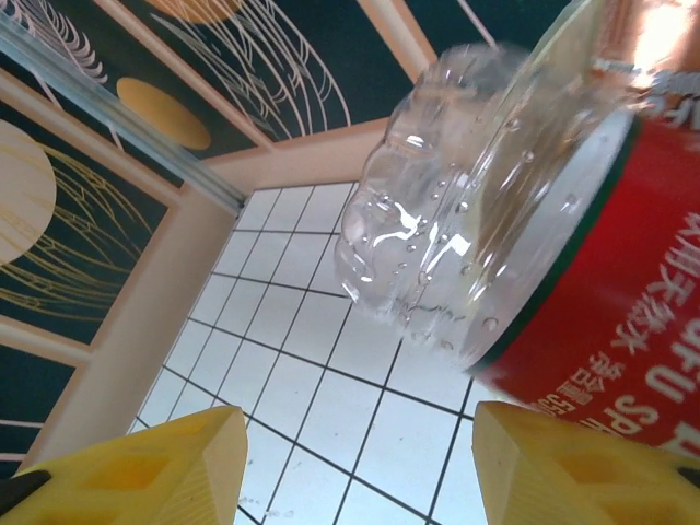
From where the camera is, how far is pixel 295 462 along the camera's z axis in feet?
1.72

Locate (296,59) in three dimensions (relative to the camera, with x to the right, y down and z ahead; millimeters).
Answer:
(-63, -248, 514)

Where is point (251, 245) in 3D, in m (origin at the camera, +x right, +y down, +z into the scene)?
(-0.190, -0.041, 0.833)

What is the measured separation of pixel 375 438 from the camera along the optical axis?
1.558ft

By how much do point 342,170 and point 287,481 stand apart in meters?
0.47

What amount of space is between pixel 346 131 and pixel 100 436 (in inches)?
28.66

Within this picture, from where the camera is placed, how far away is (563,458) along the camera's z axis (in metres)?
0.07

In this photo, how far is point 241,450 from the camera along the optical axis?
90 millimetres

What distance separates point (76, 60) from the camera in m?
0.71

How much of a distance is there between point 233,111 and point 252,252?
0.852ft

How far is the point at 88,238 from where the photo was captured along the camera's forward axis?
790 millimetres

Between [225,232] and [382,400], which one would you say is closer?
[382,400]

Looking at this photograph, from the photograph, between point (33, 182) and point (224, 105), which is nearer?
point (224, 105)

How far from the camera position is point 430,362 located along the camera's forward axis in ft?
1.57

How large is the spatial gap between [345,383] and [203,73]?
47.0cm

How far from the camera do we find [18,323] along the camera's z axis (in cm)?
72.2

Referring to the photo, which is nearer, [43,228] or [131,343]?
[43,228]
